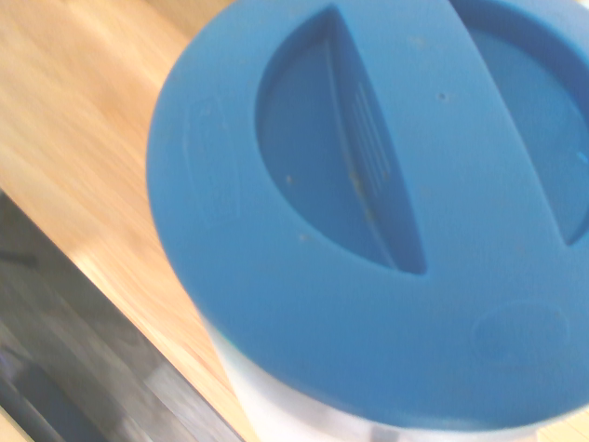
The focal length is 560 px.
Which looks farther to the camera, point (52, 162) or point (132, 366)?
point (132, 366)

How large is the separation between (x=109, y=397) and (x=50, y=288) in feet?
0.964

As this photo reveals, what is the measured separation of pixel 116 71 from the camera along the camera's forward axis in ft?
1.584

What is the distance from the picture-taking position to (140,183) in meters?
0.456

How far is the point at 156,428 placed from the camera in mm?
1301

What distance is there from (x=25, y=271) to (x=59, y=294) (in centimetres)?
10.2

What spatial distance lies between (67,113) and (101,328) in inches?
38.27

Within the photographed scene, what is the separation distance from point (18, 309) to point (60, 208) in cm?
104.3

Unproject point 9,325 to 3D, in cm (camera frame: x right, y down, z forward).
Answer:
(-67.0, 24.5, 134.4)

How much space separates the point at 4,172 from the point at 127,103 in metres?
0.111

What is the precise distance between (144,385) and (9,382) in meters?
0.301

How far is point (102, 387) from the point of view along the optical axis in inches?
51.77

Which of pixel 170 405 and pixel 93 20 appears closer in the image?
pixel 93 20

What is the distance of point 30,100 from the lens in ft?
1.545

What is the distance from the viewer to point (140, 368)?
4.339 ft

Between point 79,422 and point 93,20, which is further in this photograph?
point 79,422

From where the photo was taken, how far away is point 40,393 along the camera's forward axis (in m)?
1.302

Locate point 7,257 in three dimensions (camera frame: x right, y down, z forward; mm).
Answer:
(-692, 88, 1378)

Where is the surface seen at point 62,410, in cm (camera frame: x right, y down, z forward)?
(-52.4, 43.0, 129.5)

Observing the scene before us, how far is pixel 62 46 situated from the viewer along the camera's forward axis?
1.597 ft

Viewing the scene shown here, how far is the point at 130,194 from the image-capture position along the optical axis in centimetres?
45.3
